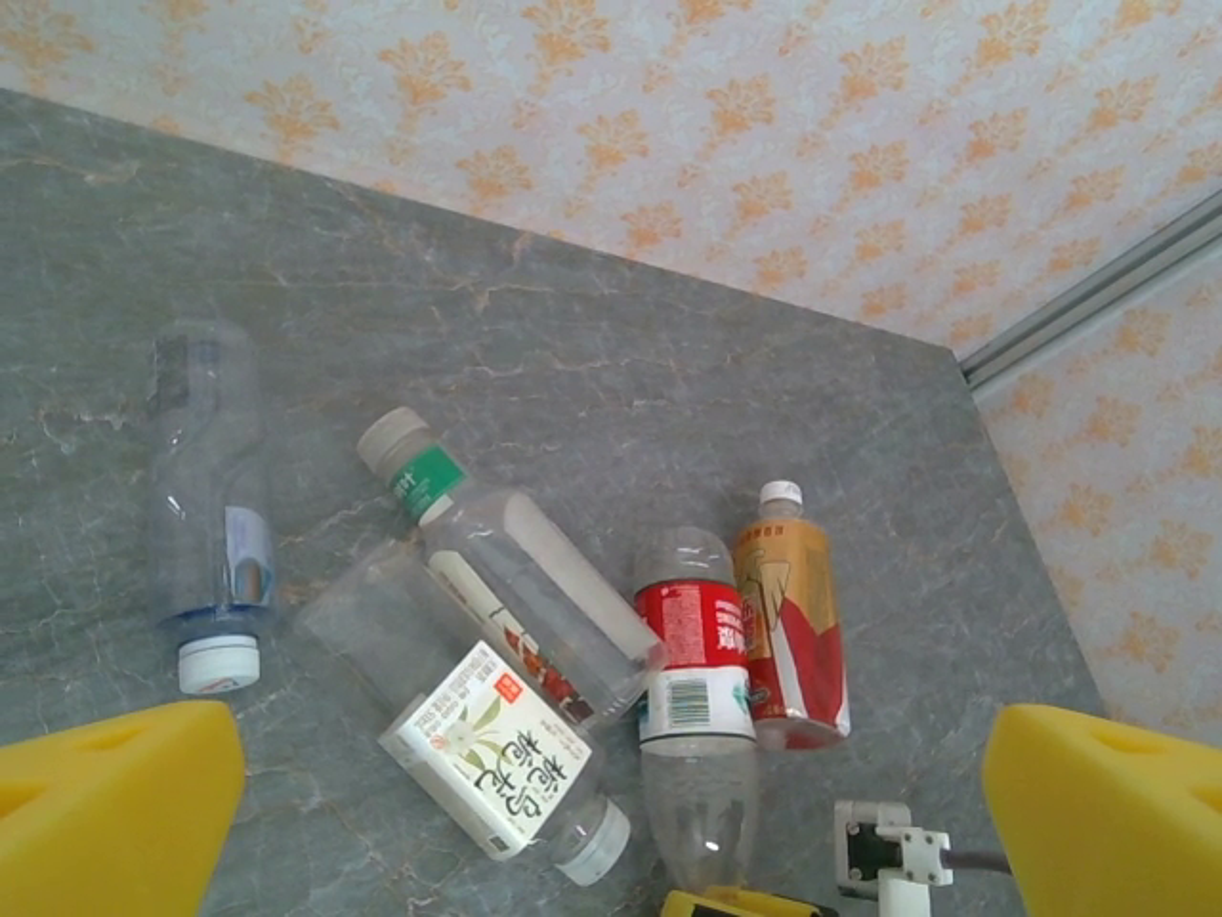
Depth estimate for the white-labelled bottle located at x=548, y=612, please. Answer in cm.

I'd say 39.0 centimeters.

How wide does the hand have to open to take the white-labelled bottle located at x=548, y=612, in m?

It measures about 0.062 meters.

